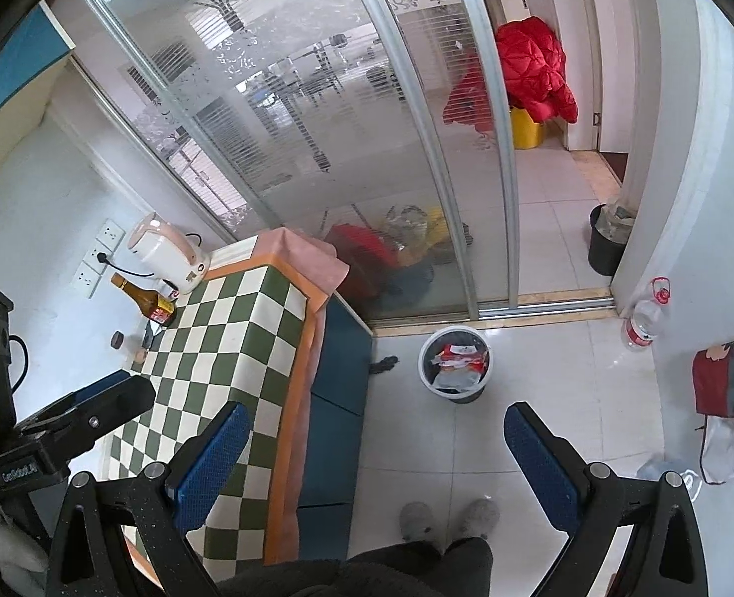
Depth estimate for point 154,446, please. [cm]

About 56.9 cm from the camera.

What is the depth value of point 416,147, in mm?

Approximately 650 mm.

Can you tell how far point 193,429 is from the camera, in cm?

The depth is 54.5 cm.

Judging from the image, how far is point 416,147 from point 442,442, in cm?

roughly 99.4 cm

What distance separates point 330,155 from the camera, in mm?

Somewhere near 706 mm.

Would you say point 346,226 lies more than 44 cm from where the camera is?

Yes.

